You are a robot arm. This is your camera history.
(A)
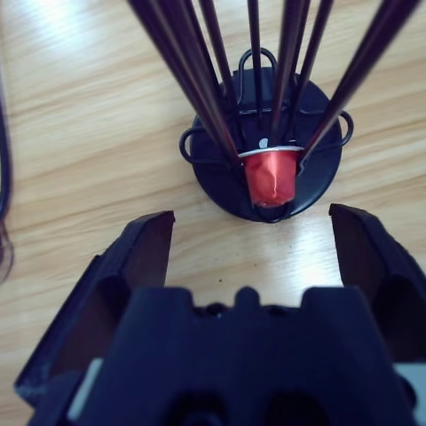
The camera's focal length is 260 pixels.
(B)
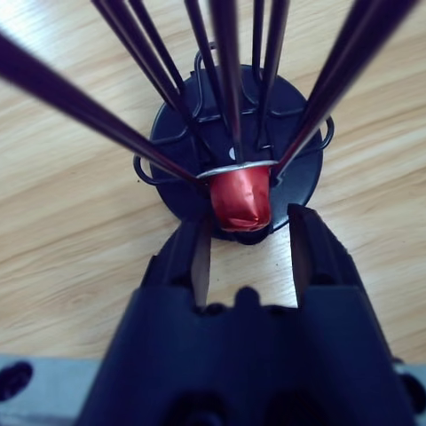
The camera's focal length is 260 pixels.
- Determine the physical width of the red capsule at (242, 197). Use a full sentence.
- To fit around the red capsule at (242, 197), the fingers should spread 25 mm.
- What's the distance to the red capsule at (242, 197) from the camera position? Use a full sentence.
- From where the picture was taken, the red capsule at (242, 197) is about 111 mm away.
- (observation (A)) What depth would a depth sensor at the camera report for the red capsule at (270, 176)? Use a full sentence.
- Looking through the camera, the red capsule at (270, 176) is about 134 mm away.
